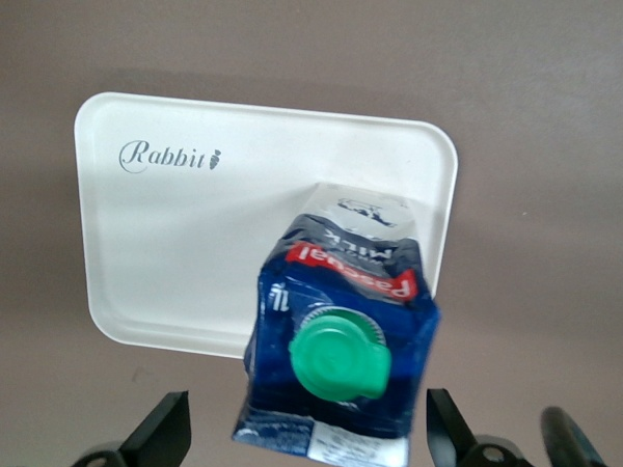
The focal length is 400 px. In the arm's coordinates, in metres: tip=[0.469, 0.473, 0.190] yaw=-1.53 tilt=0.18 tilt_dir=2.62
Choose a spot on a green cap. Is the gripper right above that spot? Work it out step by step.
Green cap: at (337, 358)
Spot straight below the gripper: (308, 396)
Offset right in the picture: about 0.013 m
Offset up in the picture: about 0.025 m
Picture right, in the arm's axes = (cos(yaw), sin(yaw)) = (cos(-1.53), sin(-1.53)) = (0.041, -0.999)
Picture up, in the arm's axes = (-sin(yaw), cos(yaw)) = (0.999, 0.041)
Move = offset right * picture right + offset up * picture up = 0.013 * (0.041, -0.999) + 0.025 * (0.999, 0.041) = (0.026, -0.012) m
Goal = tip + move = (0.469, 0.473) + (0.026, -0.012) = (0.495, 0.461) m
Distance to move = sqrt(0.026^2 + (-0.012)^2) = 0.029 m
Lined up (within 0.02 m)? 0.029 >= 0.02, so no
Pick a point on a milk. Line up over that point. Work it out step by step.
Milk: at (343, 312)
Spot straight below the gripper: (308, 396)
Offset right in the picture: about 0.015 m
Offset up in the picture: about 0.039 m
Picture right, in the arm's axes = (cos(yaw), sin(yaw)) = (cos(-1.53), sin(-1.53)) = (0.041, -0.999)
Picture up, in the arm's axes = (-sin(yaw), cos(yaw)) = (0.999, 0.041)
Move = offset right * picture right + offset up * picture up = 0.015 * (0.041, -0.999) + 0.039 * (0.999, 0.041) = (0.040, -0.013) m
Goal = tip + move = (0.469, 0.473) + (0.040, -0.013) = (0.509, 0.460) m
Distance to move = sqrt(0.040^2 + (-0.013)^2) = 0.042 m
Lined up to begin with (within 0.02 m)? 0.042 >= 0.02, so no
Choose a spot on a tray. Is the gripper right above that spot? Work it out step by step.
Tray: at (209, 239)
Spot straight below the gripper: (308, 396)
Offset right in the picture: about -0.114 m
Offset up in the picture: about 0.019 m
Picture right, in the arm's axes = (cos(yaw), sin(yaw)) = (cos(-1.53), sin(-1.53)) = (0.041, -0.999)
Picture up, in the arm's axes = (-sin(yaw), cos(yaw)) = (0.999, 0.041)
Move = offset right * picture right + offset up * picture up = -0.114 * (0.041, -0.999) + 0.019 * (0.999, 0.041) = (0.014, 0.115) m
Goal = tip + move = (0.469, 0.473) + (0.014, 0.115) = (0.483, 0.588) m
Distance to move = sqrt(0.014^2 + 0.115^2) = 0.116 m
Lined up (within 0.02 m)? 0.116 >= 0.02, so no
